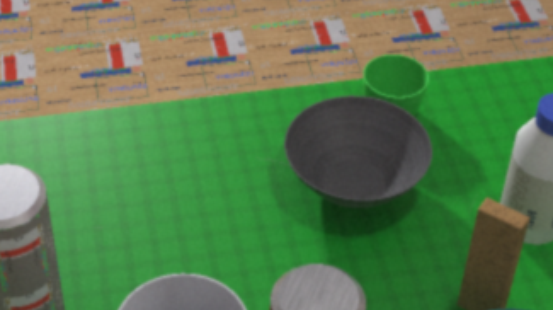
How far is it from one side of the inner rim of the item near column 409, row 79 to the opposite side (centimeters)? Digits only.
4.9
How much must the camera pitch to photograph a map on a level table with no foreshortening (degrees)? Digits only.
44
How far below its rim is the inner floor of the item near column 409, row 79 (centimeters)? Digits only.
3.8
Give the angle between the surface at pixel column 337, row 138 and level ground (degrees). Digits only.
49
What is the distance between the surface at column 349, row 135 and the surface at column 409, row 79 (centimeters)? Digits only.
7.9
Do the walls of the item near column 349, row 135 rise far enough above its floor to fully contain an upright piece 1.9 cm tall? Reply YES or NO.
YES.
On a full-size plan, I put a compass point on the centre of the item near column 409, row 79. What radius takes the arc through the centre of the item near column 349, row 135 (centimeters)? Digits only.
8.7
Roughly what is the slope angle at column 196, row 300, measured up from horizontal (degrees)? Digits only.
86
